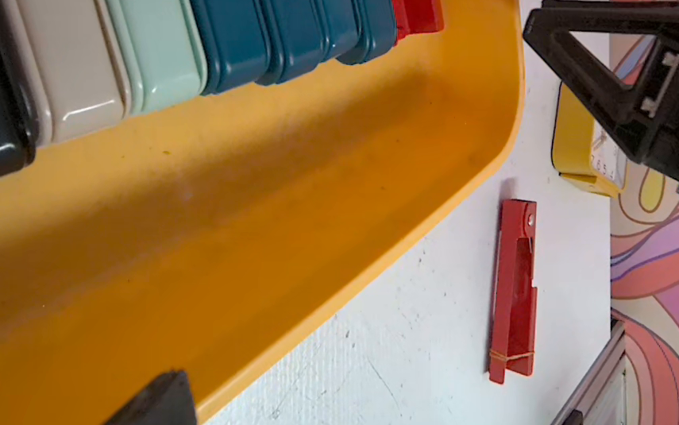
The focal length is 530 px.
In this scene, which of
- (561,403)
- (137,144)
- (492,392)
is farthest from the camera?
(561,403)

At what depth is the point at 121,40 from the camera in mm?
183

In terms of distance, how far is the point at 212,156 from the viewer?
252 mm

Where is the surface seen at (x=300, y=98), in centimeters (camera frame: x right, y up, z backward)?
(-1.8, 5.7, -28.0)

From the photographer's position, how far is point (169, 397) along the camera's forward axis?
0.338 ft

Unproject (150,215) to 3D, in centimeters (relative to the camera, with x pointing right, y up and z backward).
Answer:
(-7.3, 0.2, -23.7)

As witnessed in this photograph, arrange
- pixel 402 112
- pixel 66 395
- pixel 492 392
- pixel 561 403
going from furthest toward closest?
pixel 561 403
pixel 492 392
pixel 402 112
pixel 66 395

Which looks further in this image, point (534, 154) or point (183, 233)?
point (534, 154)

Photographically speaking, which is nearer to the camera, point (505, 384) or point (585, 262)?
point (505, 384)

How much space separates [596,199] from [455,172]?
42.7 cm

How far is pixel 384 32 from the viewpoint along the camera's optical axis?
26.7 cm

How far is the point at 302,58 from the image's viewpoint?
23.1 centimetres

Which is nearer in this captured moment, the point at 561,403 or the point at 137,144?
the point at 137,144

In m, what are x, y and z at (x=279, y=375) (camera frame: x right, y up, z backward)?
(-0.026, -0.074, -0.304)

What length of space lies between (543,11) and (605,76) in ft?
0.141

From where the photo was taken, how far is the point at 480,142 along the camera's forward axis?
0.311m

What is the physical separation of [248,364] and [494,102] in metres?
0.211

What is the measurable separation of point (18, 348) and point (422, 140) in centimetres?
20.8

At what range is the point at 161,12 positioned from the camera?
0.616ft

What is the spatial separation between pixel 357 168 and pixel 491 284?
21.0cm

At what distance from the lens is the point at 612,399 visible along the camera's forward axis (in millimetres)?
734

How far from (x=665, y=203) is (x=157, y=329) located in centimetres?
69.1

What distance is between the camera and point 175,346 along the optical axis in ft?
0.677
